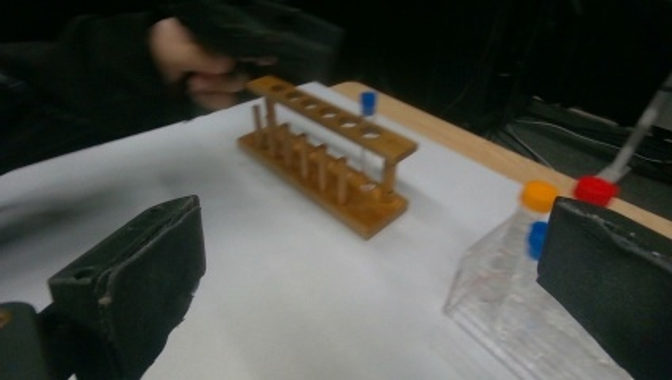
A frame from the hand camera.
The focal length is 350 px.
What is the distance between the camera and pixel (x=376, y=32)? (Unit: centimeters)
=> 163.5 centimeters
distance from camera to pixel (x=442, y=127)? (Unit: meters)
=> 0.568 meters
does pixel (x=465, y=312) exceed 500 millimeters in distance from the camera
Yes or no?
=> No
